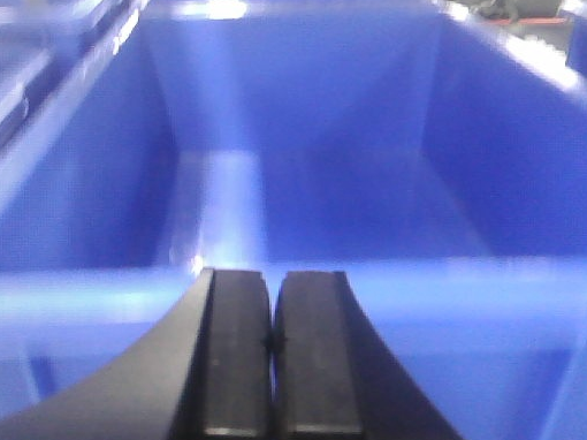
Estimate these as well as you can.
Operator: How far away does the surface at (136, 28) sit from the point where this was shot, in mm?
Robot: 547 millimeters
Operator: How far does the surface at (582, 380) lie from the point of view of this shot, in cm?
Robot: 23.3 centimeters
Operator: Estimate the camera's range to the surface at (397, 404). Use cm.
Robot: 8.3 centimeters
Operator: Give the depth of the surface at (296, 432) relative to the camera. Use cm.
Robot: 7.6 centimeters
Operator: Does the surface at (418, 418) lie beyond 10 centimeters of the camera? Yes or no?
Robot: no
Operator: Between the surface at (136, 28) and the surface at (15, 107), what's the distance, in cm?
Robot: 21.0 centimeters
